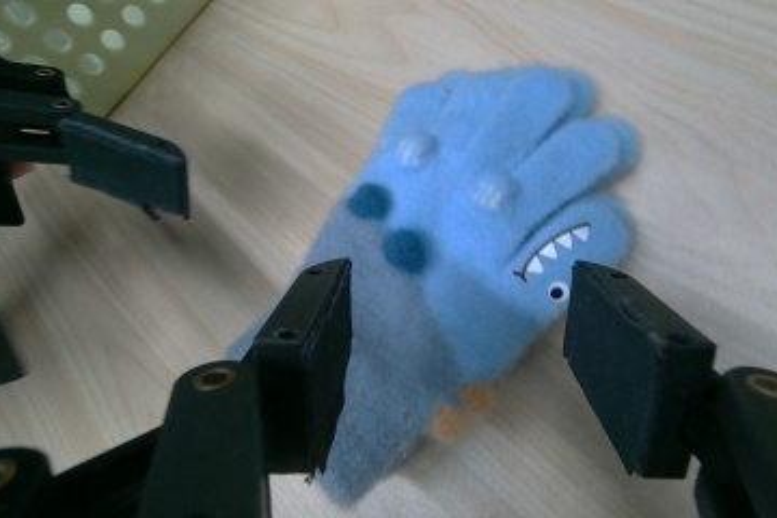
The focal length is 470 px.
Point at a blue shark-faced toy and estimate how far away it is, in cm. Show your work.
Location: (480, 206)
Opposite edges: (357, 182), (523, 352)
Size in the image = √((523 - 357)² + (352 - 182)²) = 238 px
Actual size ≈ 7.2 cm
Distance from the camera = focal length · actual size / size in the image = 470 · 7.2 / 238 = 14.2 cm
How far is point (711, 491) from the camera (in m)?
0.063
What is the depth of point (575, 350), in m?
0.097
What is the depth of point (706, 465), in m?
0.066
